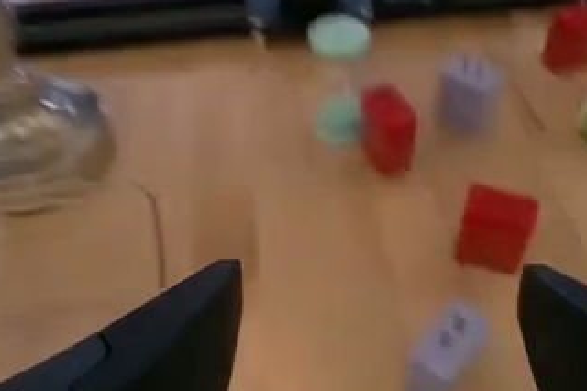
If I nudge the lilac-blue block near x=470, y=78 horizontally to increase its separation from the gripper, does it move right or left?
right
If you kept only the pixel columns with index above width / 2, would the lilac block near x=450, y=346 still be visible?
yes
